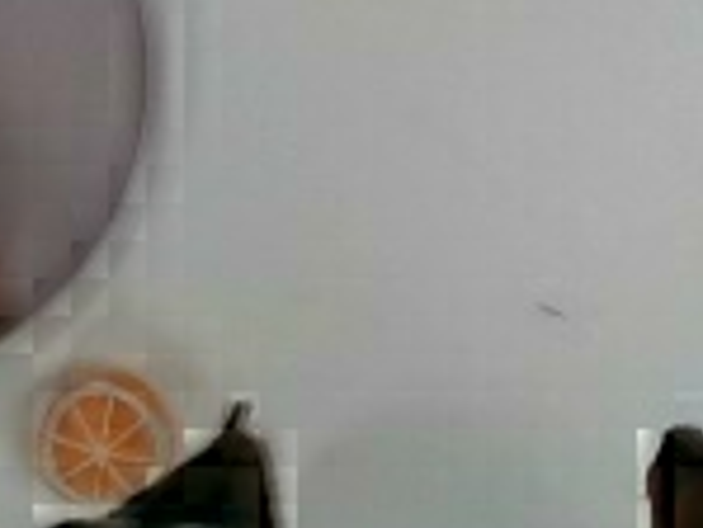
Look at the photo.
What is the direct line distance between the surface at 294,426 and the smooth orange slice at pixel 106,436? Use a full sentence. distance from the surface at 294,426 to the smooth orange slice at pixel 106,436 is roughly 7.3 cm
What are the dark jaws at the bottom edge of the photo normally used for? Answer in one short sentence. They are used to grasp and pick up objects.
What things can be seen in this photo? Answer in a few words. Orange slice, part of a round greyish-purple object, dark gripper parts, pale surface
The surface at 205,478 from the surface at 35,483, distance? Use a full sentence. The segment joining the surface at 205,478 and the surface at 35,483 has a length of 43.0 cm.
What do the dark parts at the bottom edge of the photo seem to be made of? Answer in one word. Plastic
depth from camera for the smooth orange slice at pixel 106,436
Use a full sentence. The camera's distance to the smooth orange slice at pixel 106,436 comes out to 55.9 cm.
